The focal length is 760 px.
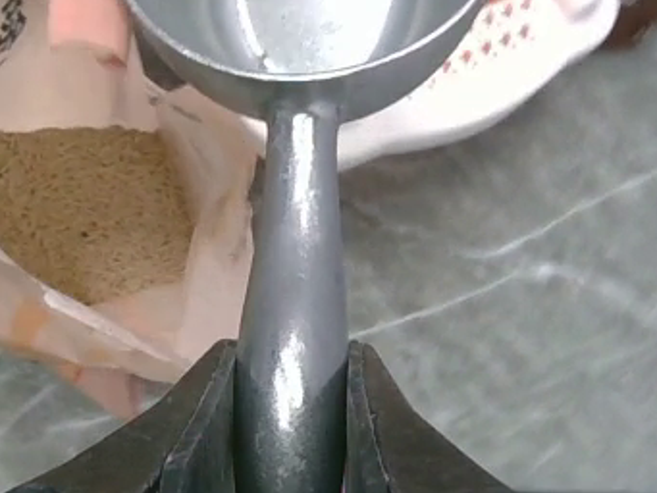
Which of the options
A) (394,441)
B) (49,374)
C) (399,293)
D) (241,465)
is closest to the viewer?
(394,441)

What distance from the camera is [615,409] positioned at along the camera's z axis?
0.551m

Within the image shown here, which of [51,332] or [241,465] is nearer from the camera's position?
[241,465]

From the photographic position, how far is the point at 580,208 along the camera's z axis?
58.3 cm

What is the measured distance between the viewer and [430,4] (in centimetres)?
16.3

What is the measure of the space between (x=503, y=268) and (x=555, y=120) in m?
0.136

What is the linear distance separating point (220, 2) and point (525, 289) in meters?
0.420

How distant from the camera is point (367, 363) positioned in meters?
0.125

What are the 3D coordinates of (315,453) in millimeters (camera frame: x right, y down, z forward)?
(-2, 34, 123)

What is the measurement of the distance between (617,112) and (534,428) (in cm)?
27.1

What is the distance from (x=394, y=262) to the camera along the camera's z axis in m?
0.509

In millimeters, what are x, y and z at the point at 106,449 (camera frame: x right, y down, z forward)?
(-26, 24, 89)

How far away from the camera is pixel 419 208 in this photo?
52.7 cm

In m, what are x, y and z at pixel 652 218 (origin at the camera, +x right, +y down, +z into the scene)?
(0.259, -0.022, 0.608)

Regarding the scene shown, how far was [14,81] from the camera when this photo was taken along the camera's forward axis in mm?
218

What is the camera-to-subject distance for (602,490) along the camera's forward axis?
1.743 ft

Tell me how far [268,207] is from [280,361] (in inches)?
1.20

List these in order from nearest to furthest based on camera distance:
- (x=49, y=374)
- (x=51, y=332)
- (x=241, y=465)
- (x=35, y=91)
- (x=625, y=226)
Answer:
(x=241, y=465) < (x=35, y=91) < (x=51, y=332) < (x=49, y=374) < (x=625, y=226)

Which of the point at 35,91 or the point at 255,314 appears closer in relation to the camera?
the point at 255,314

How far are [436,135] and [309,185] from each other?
28.2 cm

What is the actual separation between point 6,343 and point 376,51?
0.226 m

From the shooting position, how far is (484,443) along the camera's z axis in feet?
1.653

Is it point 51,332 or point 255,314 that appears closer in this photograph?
point 255,314
